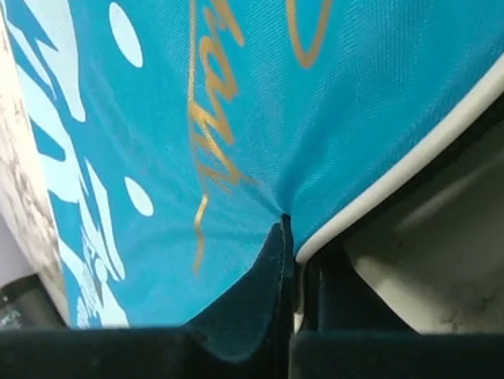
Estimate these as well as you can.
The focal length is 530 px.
Q1. Would you say the bag at <342, 3> is less than 10 centimeters from the gripper's fingertips? Write 1 for yes and 0 for no.
A1. 1

